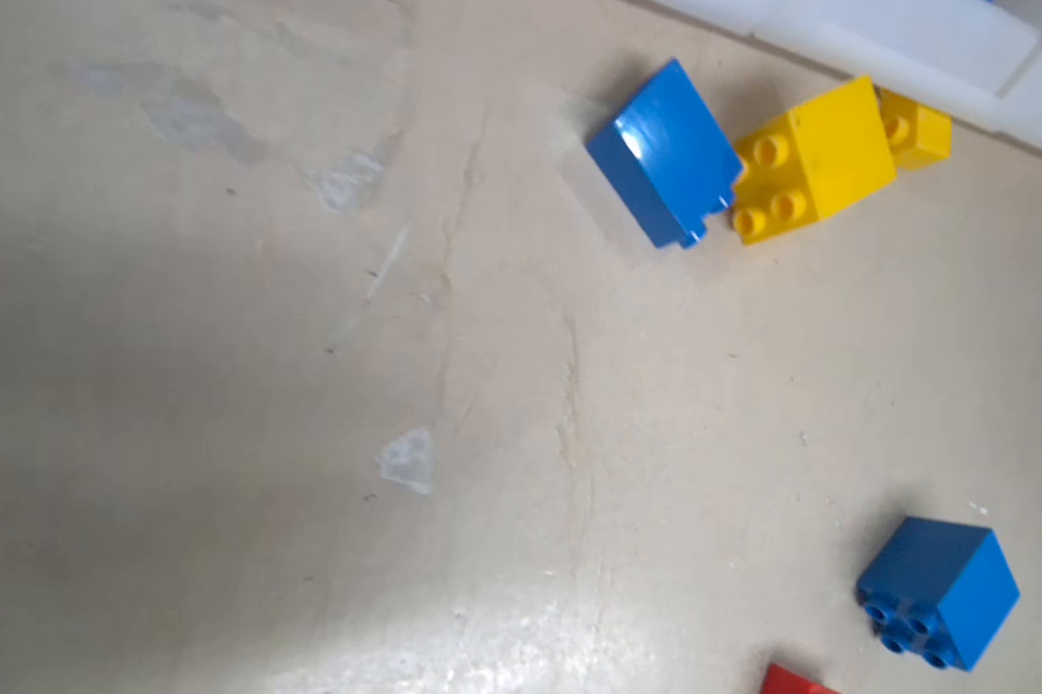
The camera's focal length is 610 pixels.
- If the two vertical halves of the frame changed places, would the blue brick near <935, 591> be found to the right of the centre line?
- No
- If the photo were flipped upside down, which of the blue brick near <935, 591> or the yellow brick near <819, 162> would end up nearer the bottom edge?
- The yellow brick
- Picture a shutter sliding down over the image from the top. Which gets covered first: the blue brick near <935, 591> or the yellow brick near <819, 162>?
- The yellow brick
